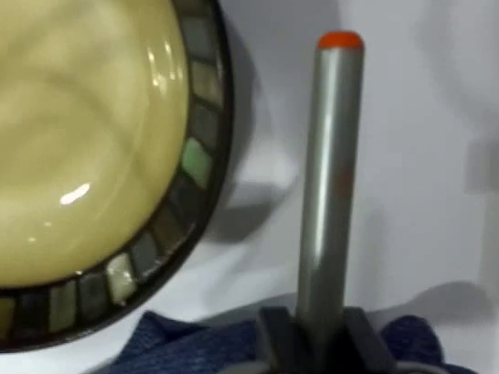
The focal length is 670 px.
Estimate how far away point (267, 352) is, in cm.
14.8
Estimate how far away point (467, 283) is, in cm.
31.0
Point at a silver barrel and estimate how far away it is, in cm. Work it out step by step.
Position in the image: (329, 176)
Endpoints: (315, 354), (342, 31)
Apparent size = √((342 − 315)² + (354 − 31)²) = 324 px
True size ≈ 7.1 cm
Distance from the camera = focal length × true size / apparent size = 670 × 7.1 / 324 = 14.7 cm
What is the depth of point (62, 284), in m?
0.283
